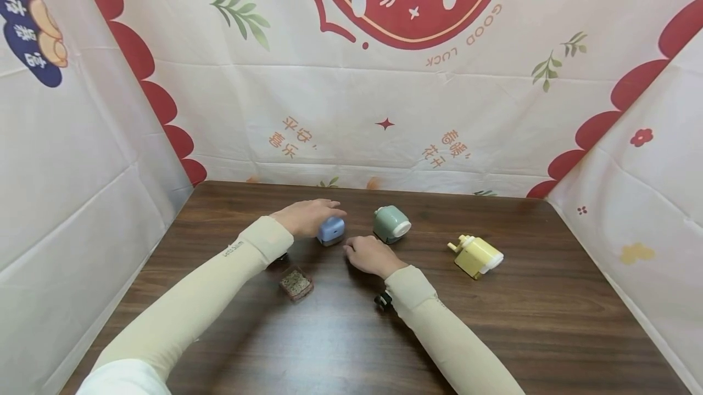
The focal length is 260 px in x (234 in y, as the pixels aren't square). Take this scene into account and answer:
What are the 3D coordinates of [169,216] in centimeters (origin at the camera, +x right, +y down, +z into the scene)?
(-41.2, 5.1, 62.9)

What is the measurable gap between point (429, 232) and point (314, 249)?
0.932 ft

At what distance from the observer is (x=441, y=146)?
639 mm

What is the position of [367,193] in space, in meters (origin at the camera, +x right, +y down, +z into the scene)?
(0.075, -0.011, 0.733)

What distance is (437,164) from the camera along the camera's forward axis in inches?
26.64

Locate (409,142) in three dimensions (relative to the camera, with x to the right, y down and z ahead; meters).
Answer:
(0.165, -0.149, 0.633)

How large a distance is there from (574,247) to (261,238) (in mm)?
724

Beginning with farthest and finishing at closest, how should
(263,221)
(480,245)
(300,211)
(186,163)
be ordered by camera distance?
(186,163)
(480,245)
(300,211)
(263,221)

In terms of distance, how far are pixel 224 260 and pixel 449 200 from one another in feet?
1.991

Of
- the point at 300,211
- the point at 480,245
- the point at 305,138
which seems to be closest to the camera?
the point at 300,211

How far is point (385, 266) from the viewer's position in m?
0.442

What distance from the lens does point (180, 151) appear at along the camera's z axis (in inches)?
25.76

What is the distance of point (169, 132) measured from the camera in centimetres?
61.5

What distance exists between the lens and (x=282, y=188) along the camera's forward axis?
2.415 ft

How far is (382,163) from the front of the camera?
2.236 ft

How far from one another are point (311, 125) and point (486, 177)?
0.485 m

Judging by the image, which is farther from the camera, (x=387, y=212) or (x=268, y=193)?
(x=268, y=193)

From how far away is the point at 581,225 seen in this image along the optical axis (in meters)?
0.638

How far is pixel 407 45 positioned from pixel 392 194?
1.307 feet

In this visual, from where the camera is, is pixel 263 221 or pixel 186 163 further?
pixel 186 163

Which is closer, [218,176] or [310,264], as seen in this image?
[310,264]

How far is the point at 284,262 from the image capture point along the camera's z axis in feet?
1.924

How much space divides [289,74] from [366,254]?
412 millimetres
